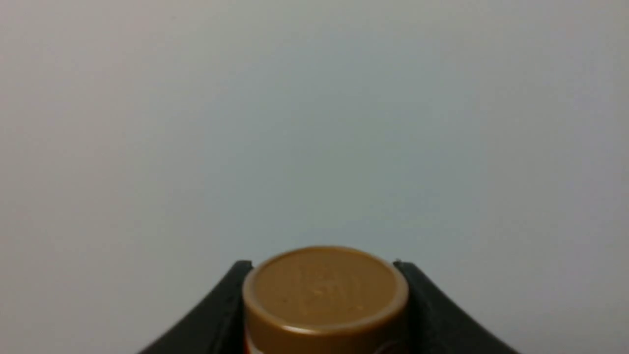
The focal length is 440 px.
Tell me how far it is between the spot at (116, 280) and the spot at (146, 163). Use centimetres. About 9.9 cm
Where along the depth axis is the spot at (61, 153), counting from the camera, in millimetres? About 316 mm
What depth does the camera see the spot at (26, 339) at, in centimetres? About 36.1 cm
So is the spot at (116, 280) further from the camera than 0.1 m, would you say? Yes
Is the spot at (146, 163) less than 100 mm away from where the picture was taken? No
